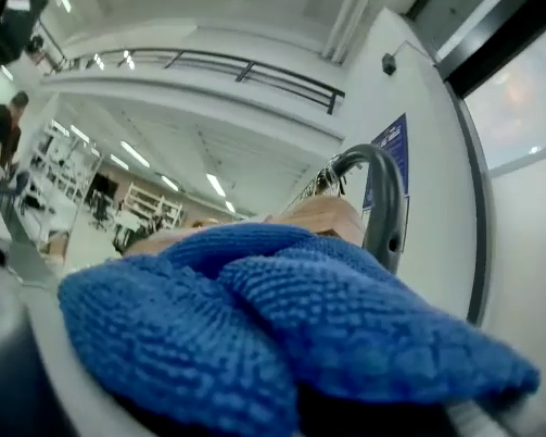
Q1. When you look at this picture and think about how far things are from the camera, which would you say is nearer, the surface at 169,194 or the pole at 385,199?
A1. The pole at 385,199

Q2. which one closer to camera, the surface at 383,103 or the surface at 267,161?
A2. The surface at 383,103

Q3. Who is nearer to the camera, the surface at 378,231 or the surface at 284,58?
A3. The surface at 378,231

